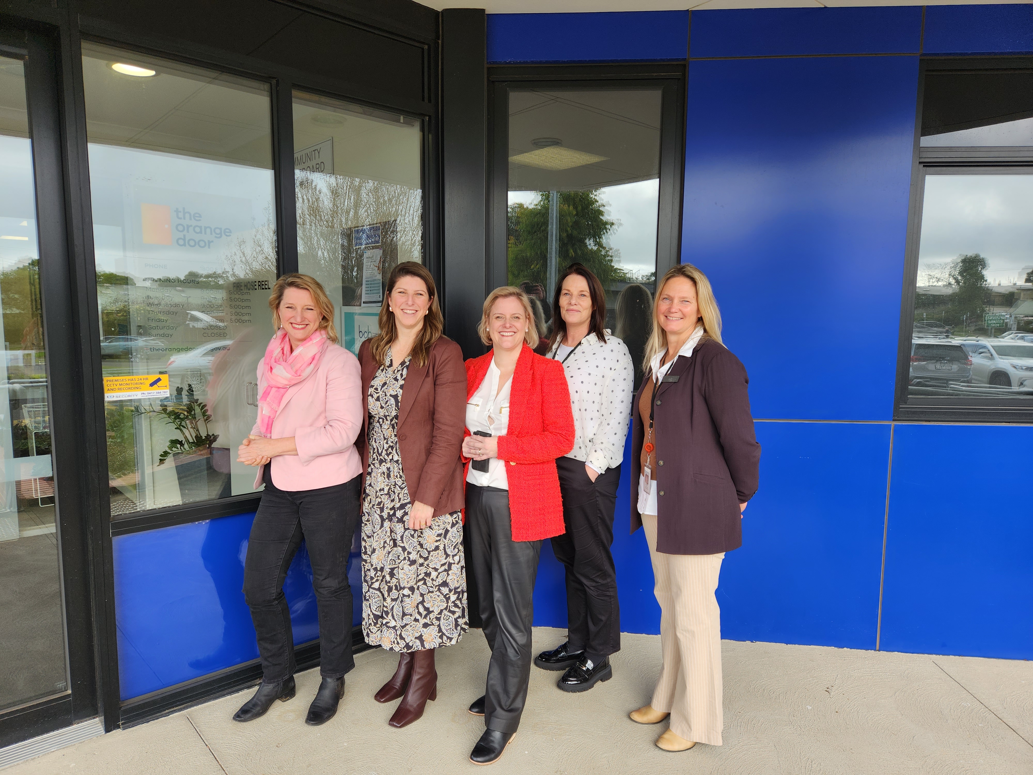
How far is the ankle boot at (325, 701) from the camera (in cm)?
260.3
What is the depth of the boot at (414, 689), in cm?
258.8
